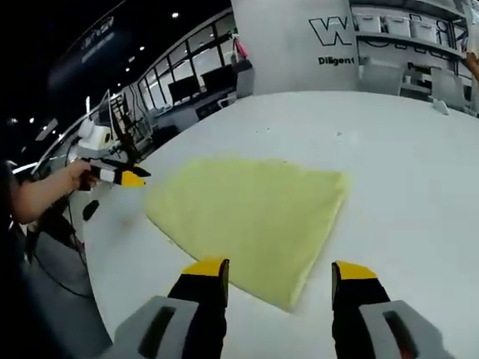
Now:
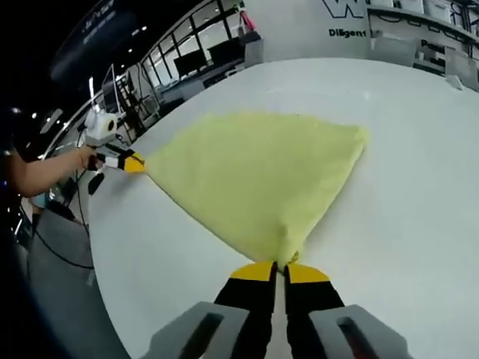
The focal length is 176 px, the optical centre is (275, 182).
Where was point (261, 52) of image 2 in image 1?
[252, 83]
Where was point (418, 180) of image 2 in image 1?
[394, 226]
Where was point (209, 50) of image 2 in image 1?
[203, 76]
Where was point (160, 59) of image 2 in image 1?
[155, 81]
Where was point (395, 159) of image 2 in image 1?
[373, 208]
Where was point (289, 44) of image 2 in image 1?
[280, 73]
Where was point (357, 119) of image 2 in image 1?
[340, 165]
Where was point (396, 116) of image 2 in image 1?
[378, 159]
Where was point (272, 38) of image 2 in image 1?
[263, 66]
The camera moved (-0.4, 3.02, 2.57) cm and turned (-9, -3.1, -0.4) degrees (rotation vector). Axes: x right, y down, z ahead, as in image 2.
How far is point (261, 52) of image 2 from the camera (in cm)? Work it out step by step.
In image 1: (252, 83)
Lens distortion: too large to triangulate
Depth ≈ 166.0 cm
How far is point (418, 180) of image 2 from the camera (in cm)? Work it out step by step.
In image 1: (394, 226)
Lens distortion: too large to triangulate
Depth ≈ 14.8 cm
